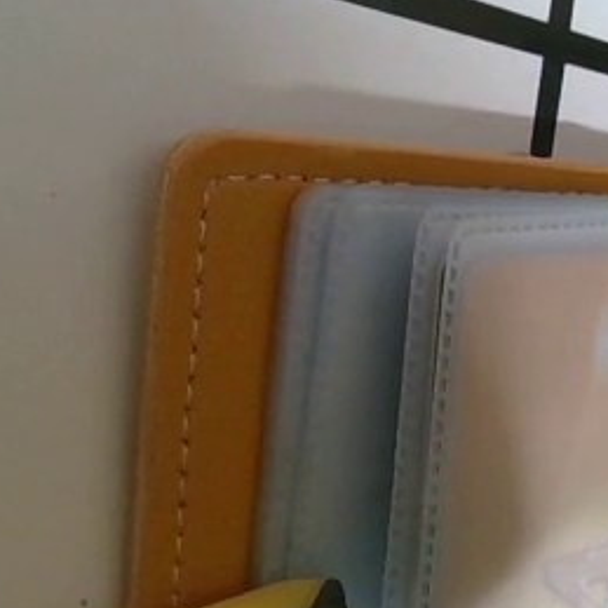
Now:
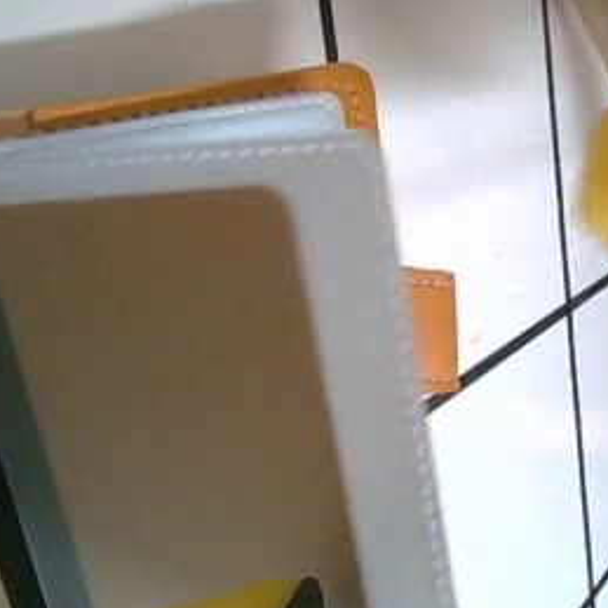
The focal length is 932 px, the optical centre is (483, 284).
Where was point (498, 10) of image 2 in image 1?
out of view
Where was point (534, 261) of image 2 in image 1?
out of view
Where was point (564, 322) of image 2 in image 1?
out of view
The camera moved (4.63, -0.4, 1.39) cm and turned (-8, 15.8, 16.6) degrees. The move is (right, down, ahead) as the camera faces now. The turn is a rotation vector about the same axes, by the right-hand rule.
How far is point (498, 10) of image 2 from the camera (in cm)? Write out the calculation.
Match in image 1: out of view, so can't triangulate
Estimated depth ≈ 23.8 cm
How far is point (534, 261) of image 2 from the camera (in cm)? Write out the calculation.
Match in image 1: out of view, so can't triangulate
Estimated depth ≈ 26.1 cm
